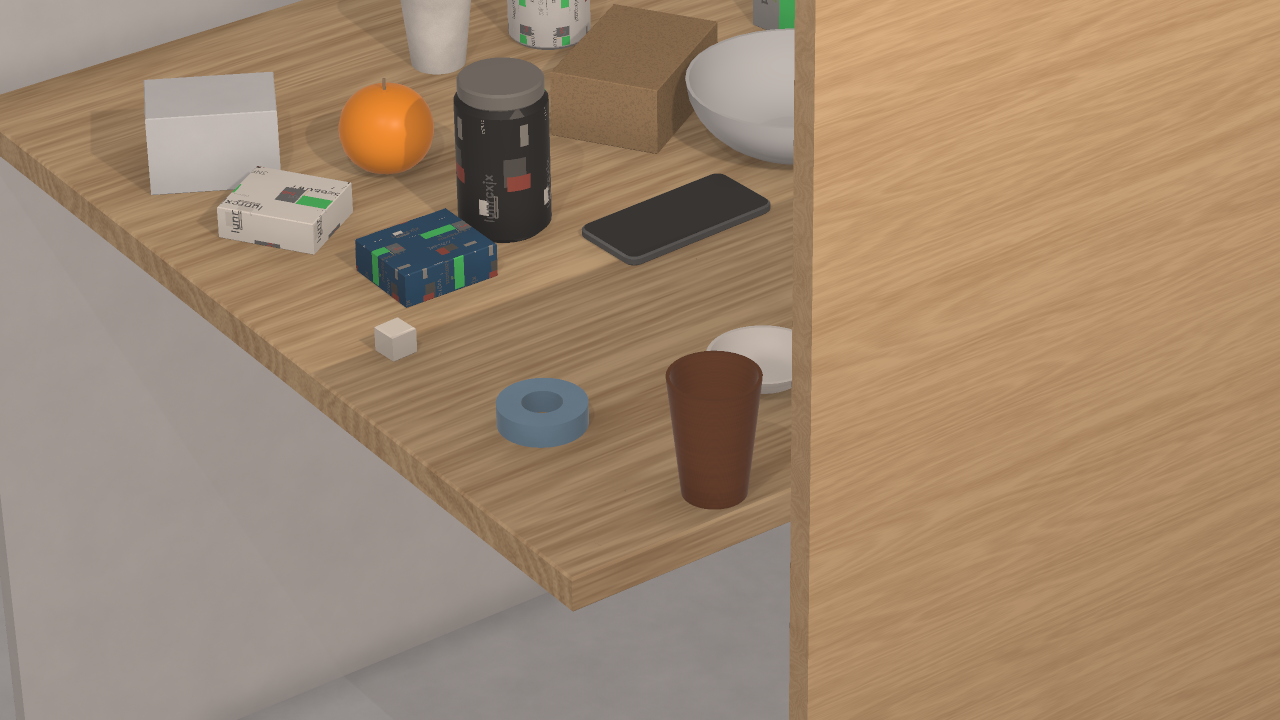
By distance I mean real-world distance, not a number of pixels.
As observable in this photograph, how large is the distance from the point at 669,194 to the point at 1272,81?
79.9 cm

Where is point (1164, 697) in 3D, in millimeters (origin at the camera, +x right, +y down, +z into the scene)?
(374, 241, 2913)

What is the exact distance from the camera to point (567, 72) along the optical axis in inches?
136.62

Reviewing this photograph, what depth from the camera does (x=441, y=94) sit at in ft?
11.72

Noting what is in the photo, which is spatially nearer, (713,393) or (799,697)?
(799,697)

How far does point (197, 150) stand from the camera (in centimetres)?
340.3

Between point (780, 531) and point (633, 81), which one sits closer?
point (633, 81)

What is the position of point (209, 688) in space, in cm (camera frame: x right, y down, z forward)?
(-42.4, 32.4, 402.4)

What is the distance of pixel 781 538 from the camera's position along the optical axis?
14.209 feet

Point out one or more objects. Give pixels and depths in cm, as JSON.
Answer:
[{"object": "box", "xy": [628, 78], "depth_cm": 345.9}, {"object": "phone", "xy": [675, 219], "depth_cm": 335.6}]

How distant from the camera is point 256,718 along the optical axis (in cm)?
406.5

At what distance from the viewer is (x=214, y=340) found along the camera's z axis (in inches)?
151.26

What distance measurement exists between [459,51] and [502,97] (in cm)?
33.9

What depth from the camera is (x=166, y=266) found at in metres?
3.33

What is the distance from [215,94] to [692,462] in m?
0.66

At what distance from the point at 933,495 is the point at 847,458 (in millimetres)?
92

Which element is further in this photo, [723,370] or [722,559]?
[722,559]

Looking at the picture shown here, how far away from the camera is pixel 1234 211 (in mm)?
2732
